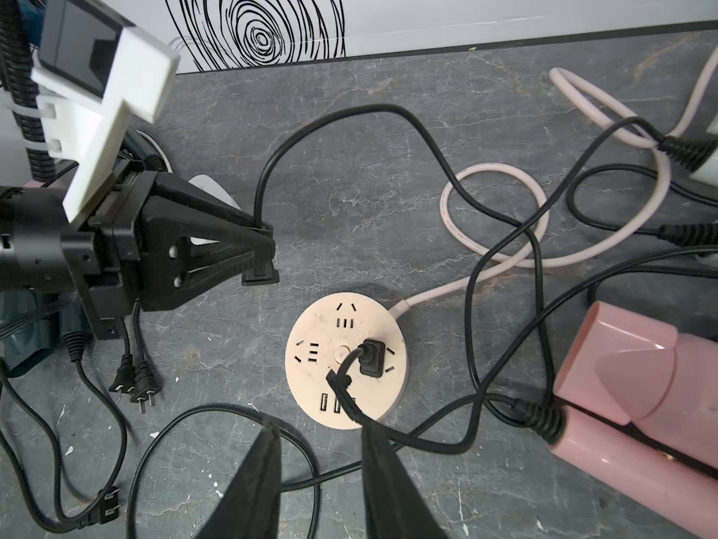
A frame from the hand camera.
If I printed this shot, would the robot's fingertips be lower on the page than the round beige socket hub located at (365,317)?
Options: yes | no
yes
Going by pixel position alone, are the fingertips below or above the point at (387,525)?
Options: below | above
above
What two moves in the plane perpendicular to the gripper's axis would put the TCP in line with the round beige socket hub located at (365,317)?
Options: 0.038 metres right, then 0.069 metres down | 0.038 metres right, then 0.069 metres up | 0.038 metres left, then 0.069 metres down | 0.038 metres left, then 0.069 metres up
0.038 metres right, then 0.069 metres down
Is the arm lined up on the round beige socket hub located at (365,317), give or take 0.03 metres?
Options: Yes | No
No
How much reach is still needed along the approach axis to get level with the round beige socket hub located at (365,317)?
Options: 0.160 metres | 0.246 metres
0.160 metres
